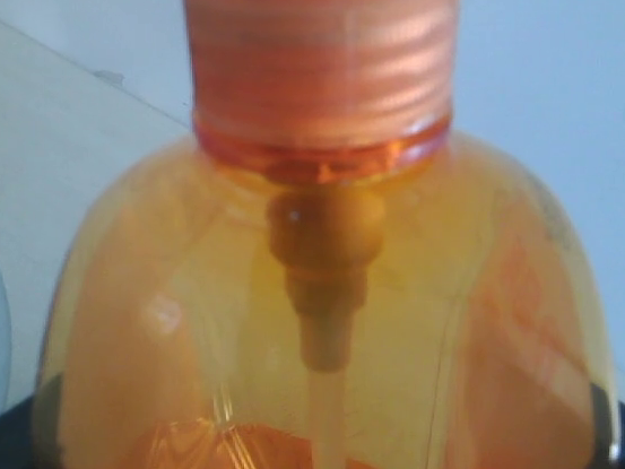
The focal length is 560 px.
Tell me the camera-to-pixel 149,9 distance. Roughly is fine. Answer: 38 cm
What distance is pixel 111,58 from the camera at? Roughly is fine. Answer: 40 cm
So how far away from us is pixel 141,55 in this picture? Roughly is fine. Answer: 40 cm
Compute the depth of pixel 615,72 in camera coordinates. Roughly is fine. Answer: 35 cm
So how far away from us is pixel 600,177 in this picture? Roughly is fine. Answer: 39 cm
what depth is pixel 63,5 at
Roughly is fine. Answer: 38 cm
